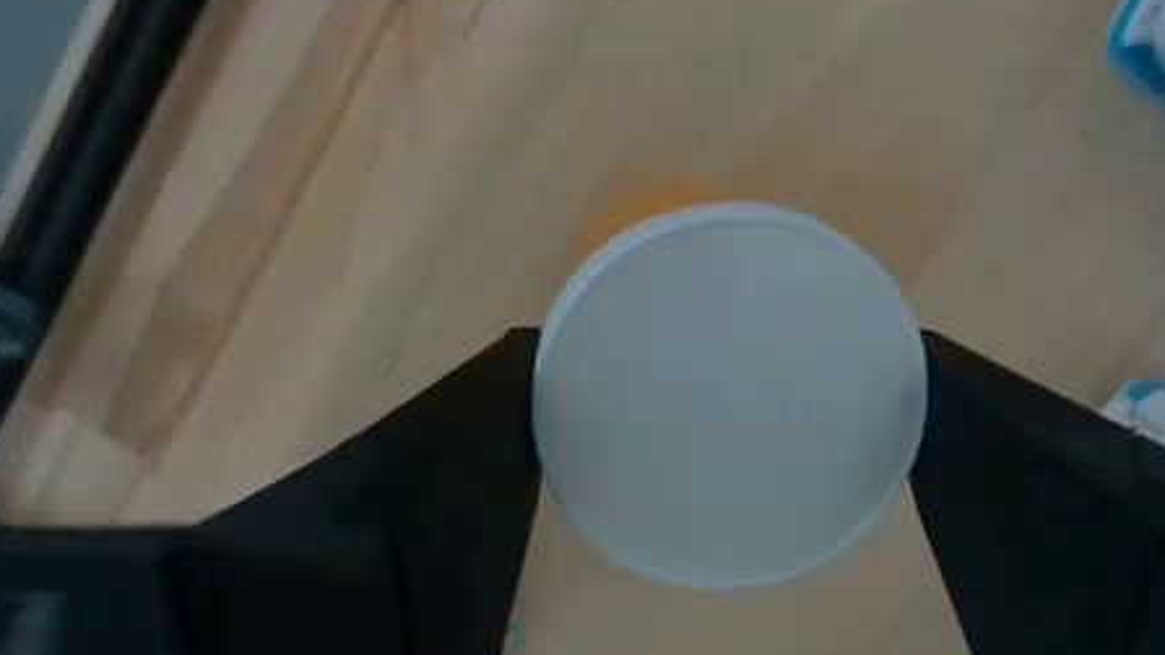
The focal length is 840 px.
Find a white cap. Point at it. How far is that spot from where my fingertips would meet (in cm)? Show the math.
Where the fingertips would meet: pixel (733, 378), depth: about 11.0 cm
White cap: pixel (729, 362), depth: about 9.2 cm
Ahead = object depth - fingertip depth = 9.2 - 11.0 = -1.8 cm
Right of the fingertips: about -0.2 cm
Down from the fingertips: about -0.5 cm
Straight-line distance = sqrt(ahead^2 + right^2 + down^2) = sqrt((-1.8)^2 + (-0.2)^2 + (-0.5)^2) = 1.9 cm
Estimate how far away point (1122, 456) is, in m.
0.071
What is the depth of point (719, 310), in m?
0.092
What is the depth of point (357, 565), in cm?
5.4
